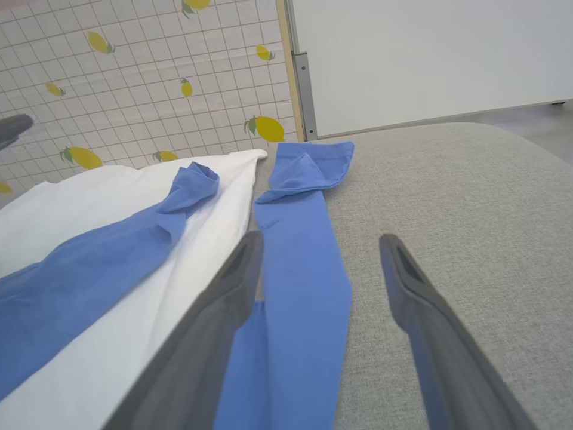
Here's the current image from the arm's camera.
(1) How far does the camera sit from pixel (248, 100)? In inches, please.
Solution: 34.5
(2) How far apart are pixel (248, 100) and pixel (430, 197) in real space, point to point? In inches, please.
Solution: 28.2
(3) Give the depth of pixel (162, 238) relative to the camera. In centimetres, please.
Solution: 27.9
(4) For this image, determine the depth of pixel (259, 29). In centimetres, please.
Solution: 76.7
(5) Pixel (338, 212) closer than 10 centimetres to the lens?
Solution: no
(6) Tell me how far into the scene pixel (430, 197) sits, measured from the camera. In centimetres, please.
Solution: 28.3
